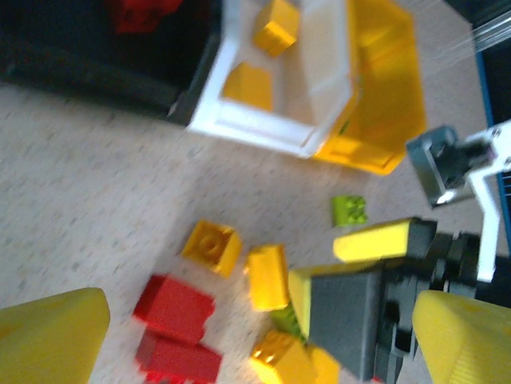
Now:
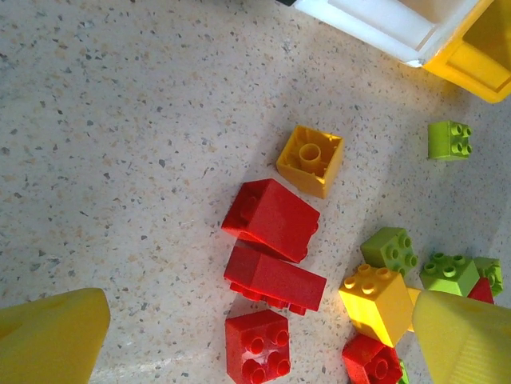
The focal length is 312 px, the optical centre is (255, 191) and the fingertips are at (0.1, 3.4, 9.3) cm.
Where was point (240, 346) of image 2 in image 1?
out of view
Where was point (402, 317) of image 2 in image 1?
[302, 379]
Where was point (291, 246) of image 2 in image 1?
[187, 330]
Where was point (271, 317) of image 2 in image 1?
out of view
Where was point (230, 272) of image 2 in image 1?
[140, 355]
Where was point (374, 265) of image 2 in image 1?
[281, 330]
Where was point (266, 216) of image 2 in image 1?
[162, 308]
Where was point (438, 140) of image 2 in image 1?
[339, 211]
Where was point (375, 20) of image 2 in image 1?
[262, 130]
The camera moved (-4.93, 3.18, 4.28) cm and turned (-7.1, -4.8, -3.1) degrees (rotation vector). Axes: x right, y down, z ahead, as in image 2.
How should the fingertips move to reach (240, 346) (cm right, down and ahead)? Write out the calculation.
Match in image 1: out of view, so can't triangulate
Depth ≈ 16.4 cm
Right of the camera = (x − centre x) × depth ÷ focal length = (240 − 255) × 16.4 ÷ 312 = -0.8 cm
Down from the camera = (y − centre y) × depth ÷ focal length = (346 − 191) × 16.4 ÷ 312 = 8.1 cm
From the fingertips = (right, down, depth) − fingertips = (-0.8, 8.1, 16.4) − (0.1, 3.4, 9.3) = (-0.9, 4.7, 7.1) cm
Would the fingertips close on that exact spot? no
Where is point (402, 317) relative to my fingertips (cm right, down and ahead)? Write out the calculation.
Match in image 1: (302, 379)
Lens distortion: small
Corrected for the turn = (302, 379) rotated by (7.1, 4.8, 3.1) degrees = (316, 335)
Parallax in x = 316 − 402 = -86 px
Pixels from centre = 316 − 255 = 61 px
Depth = (focal length × move right − pixels from centre × move ahead) ÷ parallax = (312 × (-4.93) − 61 × 4.28) ÷ (-86) = (-1538.16 − 261.08) ÷ (-86) = -1799.24 ÷ (-86) = 20.9 cm
Right of the camera = (x − centre x) × depth ÷ focal length = (402 − 255) × 20.9 ÷ 312 = 9.8 cm
Down from the camera = (y − centre y) × depth ÷ focal length = (317 − 191) × 20.9 ÷ 312 = 8.4 cm
From the fingertips = (right, down, depth) − fingertips = (9.8, 8.4, 20.9) − (0.1, 3.4, 9.3) = (9.7, 5.0, 11.6) cm
Would the fingertips close on that exact spot? no
